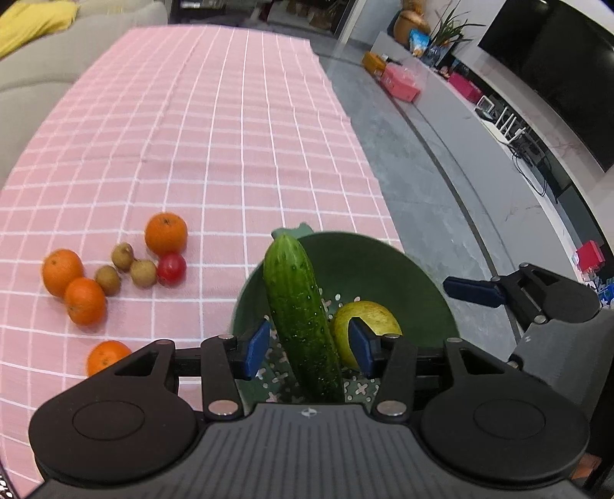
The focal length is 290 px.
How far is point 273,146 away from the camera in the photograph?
395mm

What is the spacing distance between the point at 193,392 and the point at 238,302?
0.340 feet

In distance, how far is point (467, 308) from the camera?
0.91 meters

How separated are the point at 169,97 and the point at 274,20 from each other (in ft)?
9.33

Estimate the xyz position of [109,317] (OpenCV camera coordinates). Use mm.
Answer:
(-183, 57, 212)

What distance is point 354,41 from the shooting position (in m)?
2.24

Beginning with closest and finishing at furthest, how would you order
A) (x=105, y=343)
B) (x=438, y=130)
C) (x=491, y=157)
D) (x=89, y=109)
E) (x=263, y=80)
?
(x=105, y=343) → (x=89, y=109) → (x=263, y=80) → (x=491, y=157) → (x=438, y=130)

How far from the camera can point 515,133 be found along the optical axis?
120.9 cm

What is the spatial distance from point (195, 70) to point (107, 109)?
214 mm

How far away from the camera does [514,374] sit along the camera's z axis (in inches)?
2.44

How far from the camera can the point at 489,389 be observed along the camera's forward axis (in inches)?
2.30

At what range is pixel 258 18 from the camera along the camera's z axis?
5.309 ft

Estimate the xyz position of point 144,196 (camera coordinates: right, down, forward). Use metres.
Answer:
(-0.190, -0.069, 0.287)

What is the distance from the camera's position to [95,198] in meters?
0.26

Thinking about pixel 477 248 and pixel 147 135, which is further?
pixel 477 248

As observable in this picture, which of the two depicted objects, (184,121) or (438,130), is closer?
(184,121)

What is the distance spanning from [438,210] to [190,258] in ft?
3.71

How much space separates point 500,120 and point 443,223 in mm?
899

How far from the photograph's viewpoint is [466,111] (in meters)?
1.35

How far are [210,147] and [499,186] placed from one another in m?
1.43

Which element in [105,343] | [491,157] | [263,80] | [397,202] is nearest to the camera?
[105,343]

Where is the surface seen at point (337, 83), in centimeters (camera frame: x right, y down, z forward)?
(18.2, -109.5, 156.9)

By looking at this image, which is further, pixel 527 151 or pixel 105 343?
pixel 527 151
